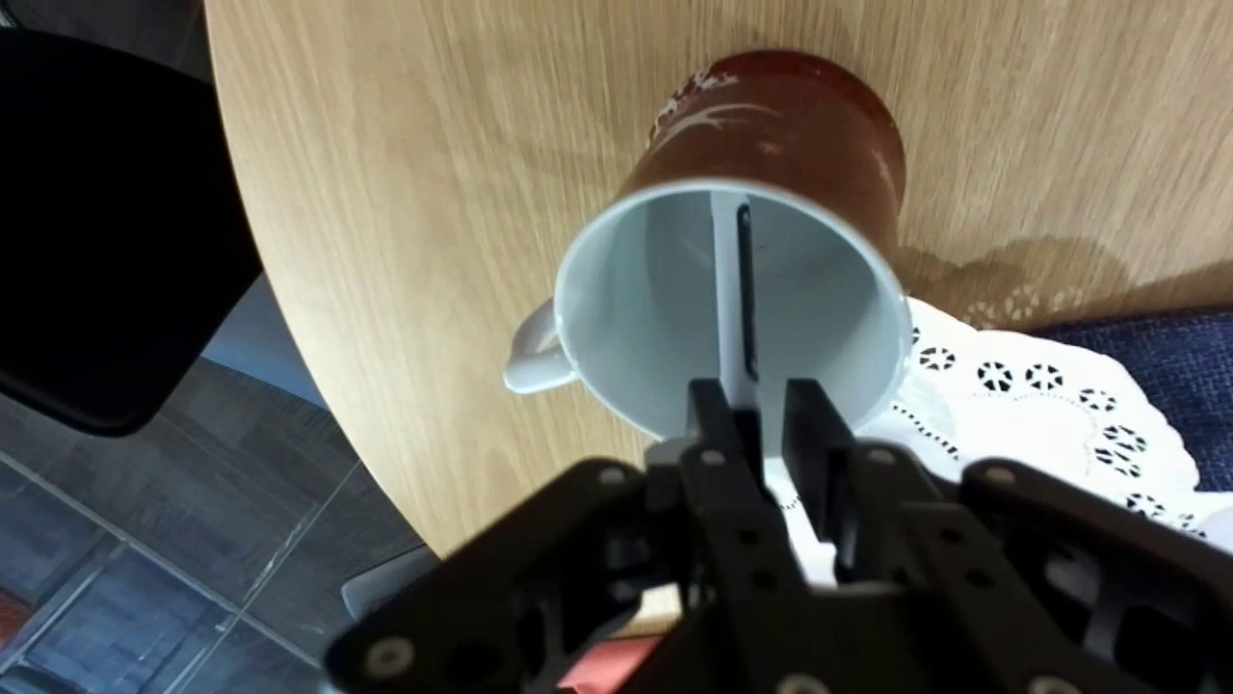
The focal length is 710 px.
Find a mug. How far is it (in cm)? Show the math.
Location: (773, 167)
Edges: (609, 205), (906, 302)
Span in the image = √((906 − 609)² + (302 − 205)²) = 312 px
True span ≈ 7.3 cm
Depth = focal length × true span ÷ span in the image = 710 × 7.3 ÷ 312 = 16.6 cm
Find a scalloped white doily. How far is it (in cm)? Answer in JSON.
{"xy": [1012, 396], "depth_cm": 25.7}
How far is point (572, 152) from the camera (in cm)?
27.0
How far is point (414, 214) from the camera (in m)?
0.312
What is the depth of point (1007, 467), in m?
0.121
